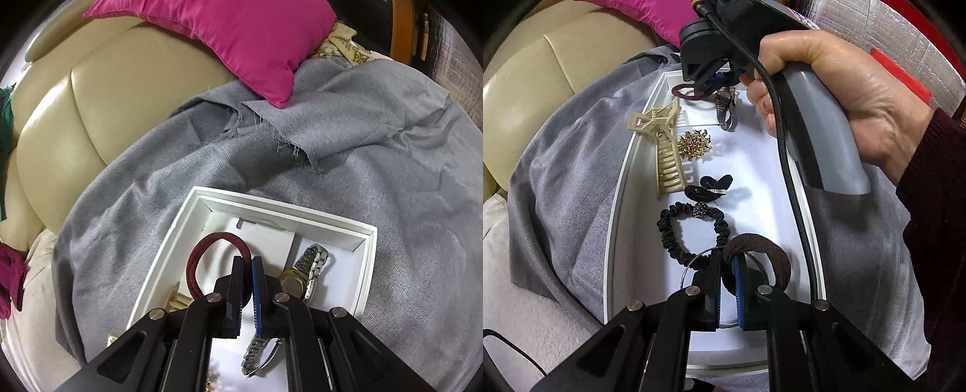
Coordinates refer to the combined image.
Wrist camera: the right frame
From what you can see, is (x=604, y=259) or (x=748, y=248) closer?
(x=748, y=248)

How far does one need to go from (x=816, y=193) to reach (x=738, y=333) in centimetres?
14.8

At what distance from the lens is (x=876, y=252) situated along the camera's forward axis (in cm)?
14.4

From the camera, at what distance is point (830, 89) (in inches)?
2.95

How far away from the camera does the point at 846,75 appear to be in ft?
0.20

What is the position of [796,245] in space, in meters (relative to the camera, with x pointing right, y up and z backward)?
(0.058, -0.030, -0.136)

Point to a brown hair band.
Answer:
(764, 247)

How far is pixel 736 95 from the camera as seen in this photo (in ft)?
0.79

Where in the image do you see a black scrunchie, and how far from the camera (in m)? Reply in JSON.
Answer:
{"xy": [691, 232], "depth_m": 0.143}

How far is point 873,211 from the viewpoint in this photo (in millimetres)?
170

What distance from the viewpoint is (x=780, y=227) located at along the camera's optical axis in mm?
148

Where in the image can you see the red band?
[684, 93]

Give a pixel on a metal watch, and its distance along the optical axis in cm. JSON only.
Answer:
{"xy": [726, 109], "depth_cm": 21.2}

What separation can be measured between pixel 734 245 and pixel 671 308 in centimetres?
5.8

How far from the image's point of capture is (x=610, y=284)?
9.3 centimetres

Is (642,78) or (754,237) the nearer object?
(754,237)

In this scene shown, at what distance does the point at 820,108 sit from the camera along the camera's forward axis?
76mm

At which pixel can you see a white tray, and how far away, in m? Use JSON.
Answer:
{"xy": [619, 217], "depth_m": 0.116}

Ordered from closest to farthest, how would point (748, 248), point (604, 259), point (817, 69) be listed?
1. point (817, 69)
2. point (748, 248)
3. point (604, 259)

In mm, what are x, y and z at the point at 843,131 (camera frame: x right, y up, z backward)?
(60, 38, -73)

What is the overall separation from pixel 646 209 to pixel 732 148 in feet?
0.35

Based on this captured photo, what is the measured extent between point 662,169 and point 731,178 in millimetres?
63

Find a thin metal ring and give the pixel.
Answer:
(688, 271)
